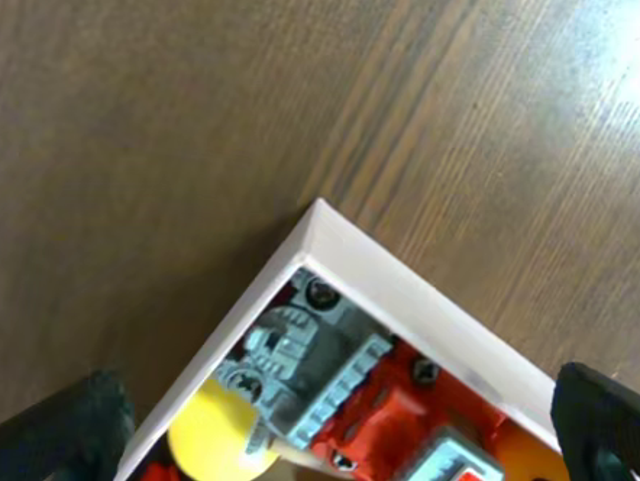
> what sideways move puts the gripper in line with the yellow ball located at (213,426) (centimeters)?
Left by 5.4 centimeters.
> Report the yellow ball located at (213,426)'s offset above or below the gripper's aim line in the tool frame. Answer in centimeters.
Down by 8.8 centimeters.
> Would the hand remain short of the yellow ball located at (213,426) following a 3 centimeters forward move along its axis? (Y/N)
Y.
